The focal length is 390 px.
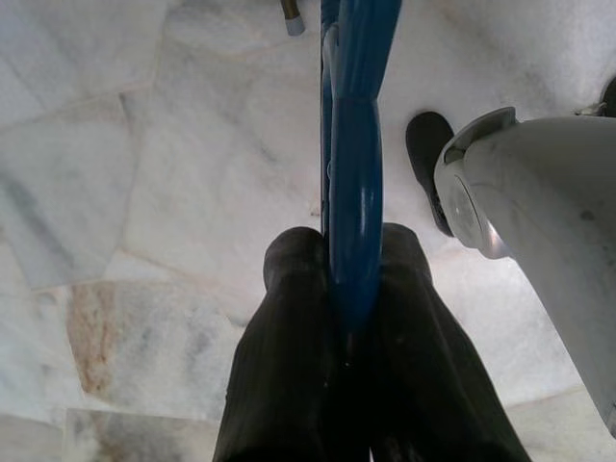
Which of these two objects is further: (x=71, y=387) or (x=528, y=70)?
(x=71, y=387)

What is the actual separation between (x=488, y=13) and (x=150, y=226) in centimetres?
63.2

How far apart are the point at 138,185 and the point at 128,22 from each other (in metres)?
0.259

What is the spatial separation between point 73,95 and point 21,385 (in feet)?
2.238

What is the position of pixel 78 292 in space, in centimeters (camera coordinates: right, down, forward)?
(-46.6, 12.2, 77.1)

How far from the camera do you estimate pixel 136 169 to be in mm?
673

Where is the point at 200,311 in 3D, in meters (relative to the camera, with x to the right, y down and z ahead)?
(-0.207, 0.152, 0.731)

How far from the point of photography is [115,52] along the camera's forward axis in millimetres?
617

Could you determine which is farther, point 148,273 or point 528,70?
point 148,273

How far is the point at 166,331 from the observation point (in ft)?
2.491

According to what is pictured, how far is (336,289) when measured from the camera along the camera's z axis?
2.57 inches

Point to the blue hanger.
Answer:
[354, 153]

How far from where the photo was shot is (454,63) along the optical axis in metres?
0.545

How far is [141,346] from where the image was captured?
30.79 inches

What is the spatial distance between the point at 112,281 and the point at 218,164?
33.0 centimetres

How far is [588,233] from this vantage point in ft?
0.459

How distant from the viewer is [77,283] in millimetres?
766

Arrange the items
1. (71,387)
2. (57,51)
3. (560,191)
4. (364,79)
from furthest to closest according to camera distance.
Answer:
(71,387) → (57,51) → (560,191) → (364,79)
